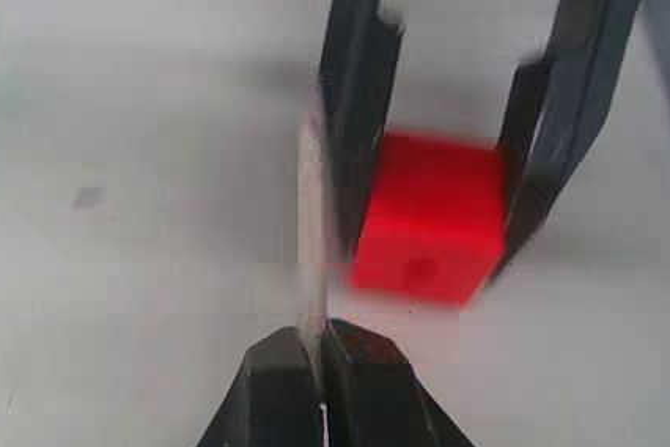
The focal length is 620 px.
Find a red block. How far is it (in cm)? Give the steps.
Location: (431, 241)
Endpoints: (368, 207), (503, 233)
Size in the image = √((503 − 368)² + (233 − 207)²) = 137 px
True size ≈ 2.7 cm
Depth = focal length × true size ÷ size in the image = 620 × 2.7 ÷ 137 = 12.2 cm
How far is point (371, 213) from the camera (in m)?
0.13
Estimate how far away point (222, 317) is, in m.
0.14
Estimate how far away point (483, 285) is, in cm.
14.7
